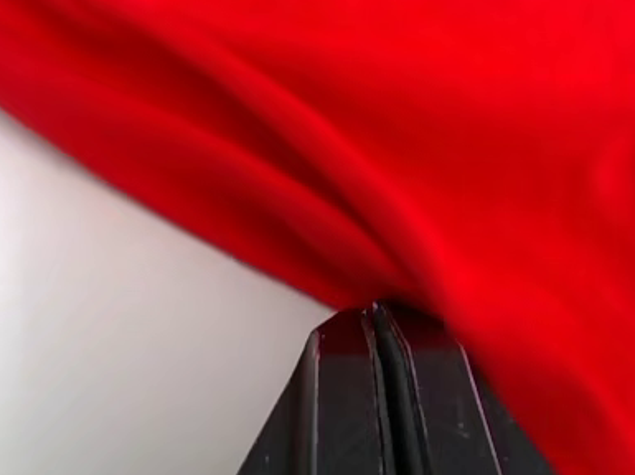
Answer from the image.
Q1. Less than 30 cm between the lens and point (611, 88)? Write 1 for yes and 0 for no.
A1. 1

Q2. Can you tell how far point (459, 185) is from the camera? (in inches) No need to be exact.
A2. 4 in.

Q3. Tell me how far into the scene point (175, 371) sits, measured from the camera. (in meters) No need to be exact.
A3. Around 0.10 m.

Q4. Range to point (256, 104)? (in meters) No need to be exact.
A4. The depth is 0.10 m.

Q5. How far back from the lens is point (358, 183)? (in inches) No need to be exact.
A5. Close to 4 in.

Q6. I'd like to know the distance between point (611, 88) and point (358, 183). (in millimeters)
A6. About 50 mm.

